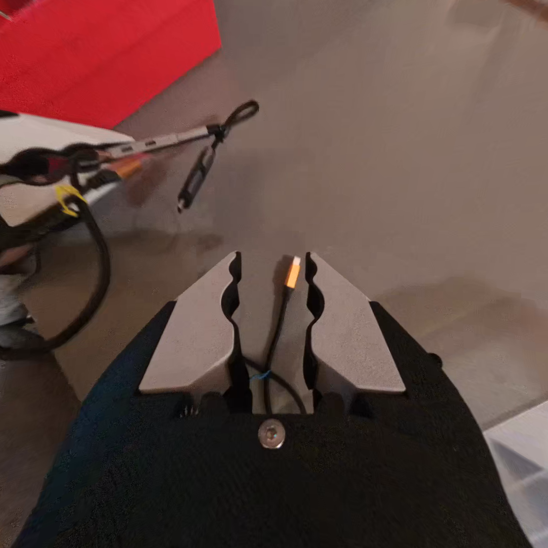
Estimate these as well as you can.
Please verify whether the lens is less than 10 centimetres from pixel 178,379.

Yes

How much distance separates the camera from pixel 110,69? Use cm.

21.0 centimetres

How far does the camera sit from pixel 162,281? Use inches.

8.8 inches

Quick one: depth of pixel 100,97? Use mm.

222 millimetres

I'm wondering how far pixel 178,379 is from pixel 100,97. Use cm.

29.1 centimetres

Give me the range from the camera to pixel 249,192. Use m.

0.230 metres

